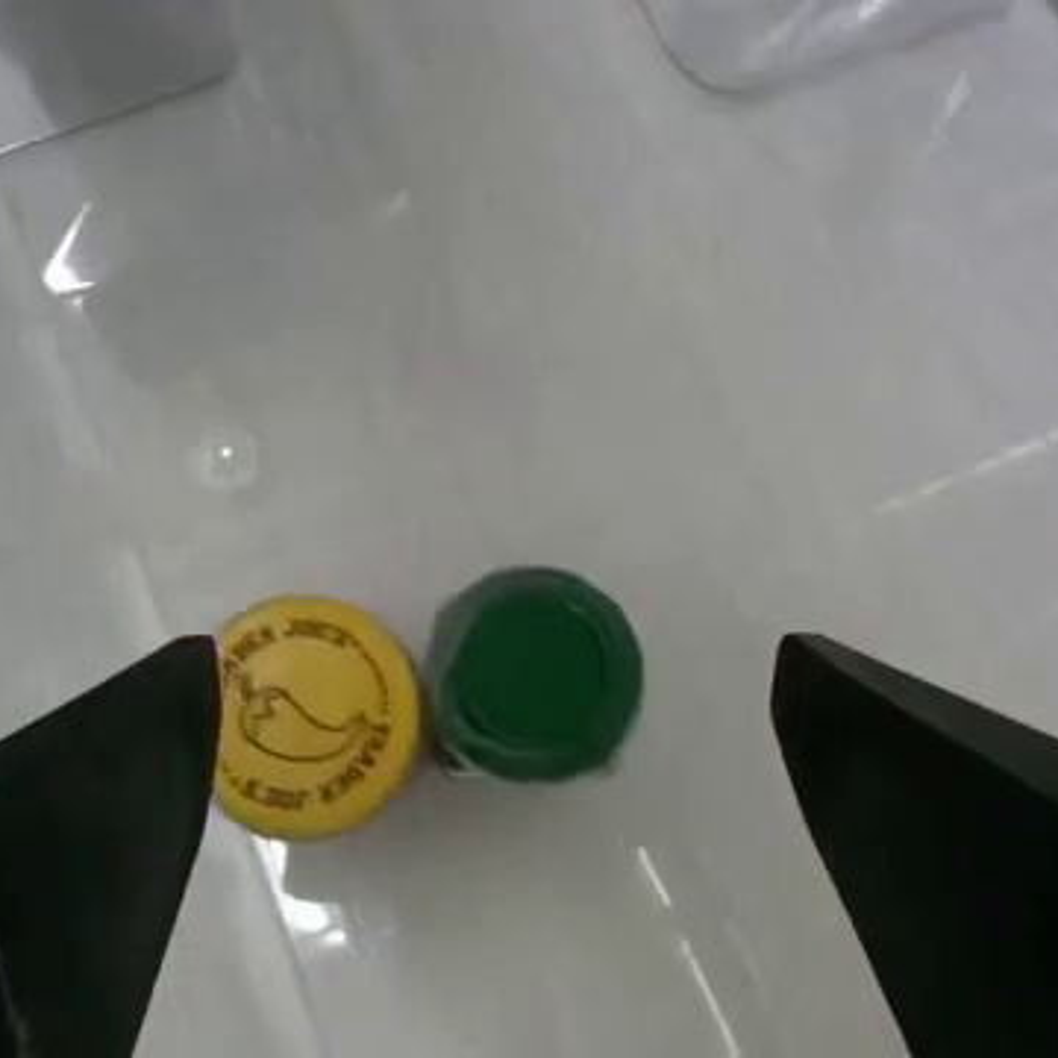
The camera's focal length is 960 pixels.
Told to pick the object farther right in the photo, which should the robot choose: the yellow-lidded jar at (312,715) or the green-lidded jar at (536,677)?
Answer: the green-lidded jar
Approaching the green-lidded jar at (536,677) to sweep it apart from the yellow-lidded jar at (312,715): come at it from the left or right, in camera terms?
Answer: left
